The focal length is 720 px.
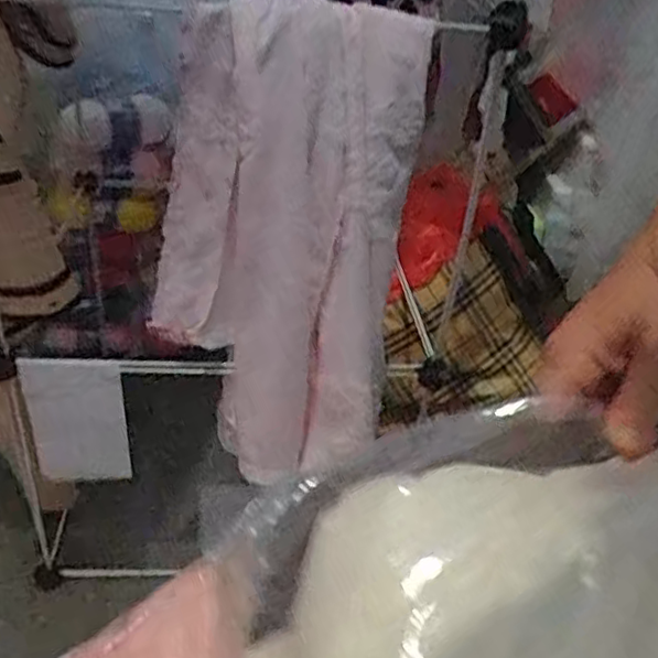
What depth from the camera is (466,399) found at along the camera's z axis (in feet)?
3.217

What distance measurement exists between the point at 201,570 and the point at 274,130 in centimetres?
53.4

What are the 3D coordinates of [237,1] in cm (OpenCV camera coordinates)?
(-7.4, -26.6, 58.3)

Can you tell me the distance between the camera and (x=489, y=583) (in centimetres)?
24.3

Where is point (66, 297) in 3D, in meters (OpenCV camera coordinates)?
(-0.271, -0.033, 0.737)

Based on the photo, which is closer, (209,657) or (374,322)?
(374,322)

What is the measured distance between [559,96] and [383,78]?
2.310ft

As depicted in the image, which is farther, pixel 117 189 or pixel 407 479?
pixel 117 189

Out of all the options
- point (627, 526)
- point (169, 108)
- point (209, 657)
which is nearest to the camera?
point (627, 526)

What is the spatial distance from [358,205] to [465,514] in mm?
382

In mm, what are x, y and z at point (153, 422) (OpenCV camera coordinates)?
(-221, 118, 899)

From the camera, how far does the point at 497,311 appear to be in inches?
39.11

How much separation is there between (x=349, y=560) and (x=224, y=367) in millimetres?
520

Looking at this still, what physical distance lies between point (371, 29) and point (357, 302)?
22.7cm

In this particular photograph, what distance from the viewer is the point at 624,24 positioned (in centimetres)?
110.2

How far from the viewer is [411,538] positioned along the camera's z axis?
26.5 centimetres

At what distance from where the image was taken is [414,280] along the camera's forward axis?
3.101 feet

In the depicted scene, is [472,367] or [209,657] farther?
[472,367]

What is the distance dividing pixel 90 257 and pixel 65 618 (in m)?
0.594

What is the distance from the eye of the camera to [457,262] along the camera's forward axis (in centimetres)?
96.6

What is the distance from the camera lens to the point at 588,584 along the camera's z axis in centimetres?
23.6

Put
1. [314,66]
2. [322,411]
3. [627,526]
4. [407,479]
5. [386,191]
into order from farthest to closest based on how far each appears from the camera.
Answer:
[322,411]
[386,191]
[314,66]
[407,479]
[627,526]

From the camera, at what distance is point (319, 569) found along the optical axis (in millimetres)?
278
